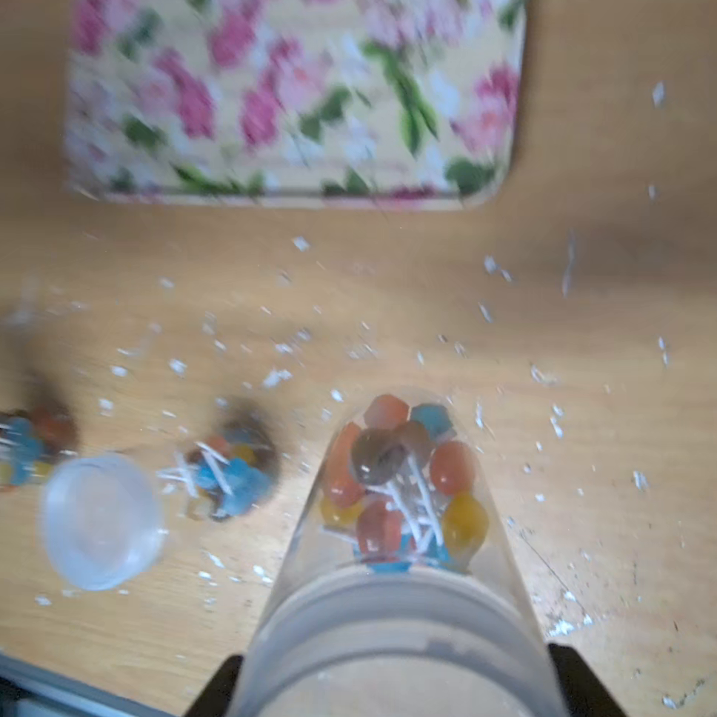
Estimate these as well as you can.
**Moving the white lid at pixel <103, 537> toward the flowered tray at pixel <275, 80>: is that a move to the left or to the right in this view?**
Right

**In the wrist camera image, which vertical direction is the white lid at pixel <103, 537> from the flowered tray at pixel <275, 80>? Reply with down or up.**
Down

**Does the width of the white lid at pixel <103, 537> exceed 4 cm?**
Yes

